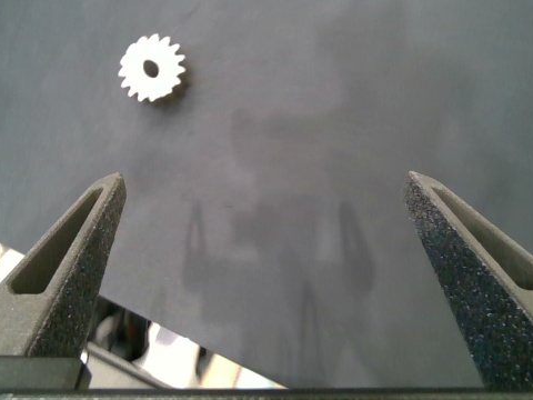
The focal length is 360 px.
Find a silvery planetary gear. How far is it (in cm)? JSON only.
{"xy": [151, 68], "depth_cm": 24.9}
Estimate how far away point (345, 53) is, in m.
0.251
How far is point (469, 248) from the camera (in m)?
0.088
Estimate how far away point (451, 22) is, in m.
0.242
